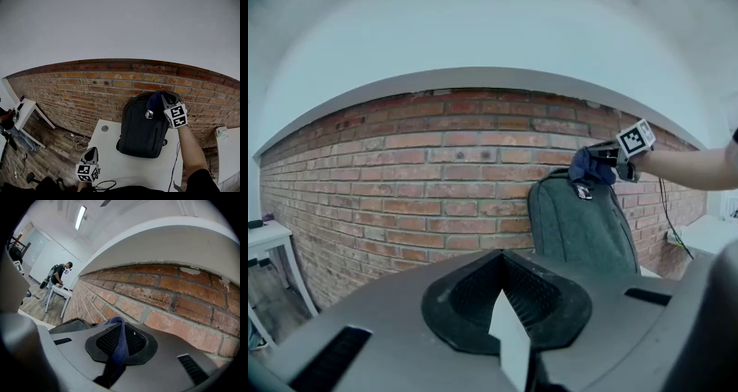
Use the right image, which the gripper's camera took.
Query: Need depth of the backpack at [579, 230] from the camera.
Result: Approx. 27.1 cm.
Query: Need depth of the cloth at [592, 164] from the camera.
Result: Approx. 37.5 cm.
Query: Need depth of the point at [441, 217] from the camera.
Result: Approx. 45.5 cm.
Query: Need depth of the point at [429, 150] from the camera.
Result: Approx. 43.6 cm.
Query: Need depth of the point at [604, 139] from the camera.
Result: Approx. 44.8 cm.
Query: Need depth of the point at [582, 135] from the camera.
Result: Approx. 44.4 cm.
